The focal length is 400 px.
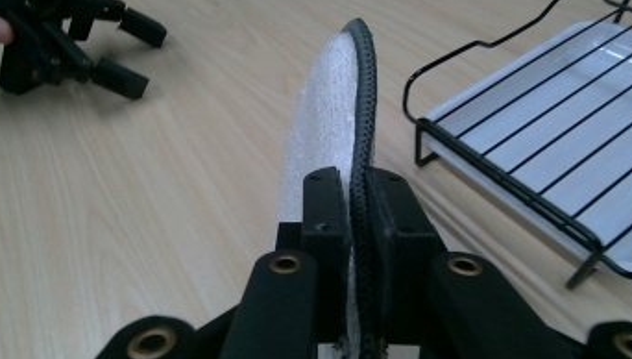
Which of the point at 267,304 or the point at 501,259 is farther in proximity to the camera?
the point at 501,259

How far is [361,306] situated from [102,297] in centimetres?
20.1

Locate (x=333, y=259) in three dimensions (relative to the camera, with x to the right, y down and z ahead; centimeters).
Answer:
(0.3, 1.5, 7.7)

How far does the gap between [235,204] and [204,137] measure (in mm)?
73

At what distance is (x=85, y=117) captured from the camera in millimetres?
341

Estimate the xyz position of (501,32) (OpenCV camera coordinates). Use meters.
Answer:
(0.158, -0.126, 0.340)

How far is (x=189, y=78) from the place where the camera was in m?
0.356

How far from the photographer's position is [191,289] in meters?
0.225

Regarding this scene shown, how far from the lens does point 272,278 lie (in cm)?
6.6

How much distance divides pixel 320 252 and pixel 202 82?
309mm

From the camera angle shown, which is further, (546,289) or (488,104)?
(488,104)

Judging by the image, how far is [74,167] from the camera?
0.302m

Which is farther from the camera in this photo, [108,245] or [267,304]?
[108,245]

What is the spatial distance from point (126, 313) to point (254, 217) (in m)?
0.088

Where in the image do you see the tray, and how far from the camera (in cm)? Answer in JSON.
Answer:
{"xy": [607, 134], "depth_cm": 25.0}

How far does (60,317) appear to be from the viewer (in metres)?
0.225

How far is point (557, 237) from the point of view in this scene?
0.191 metres

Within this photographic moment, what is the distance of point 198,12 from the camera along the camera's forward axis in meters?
0.437
